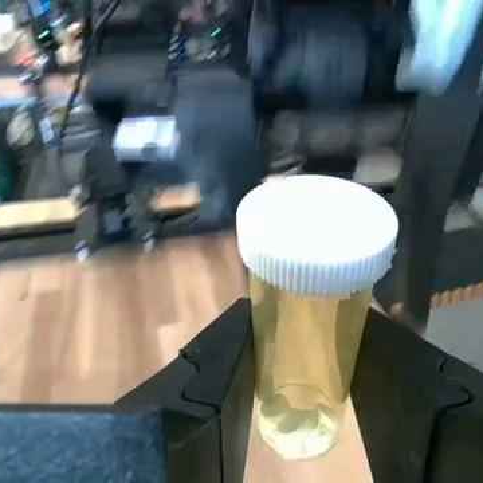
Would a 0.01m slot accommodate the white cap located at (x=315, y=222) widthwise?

No

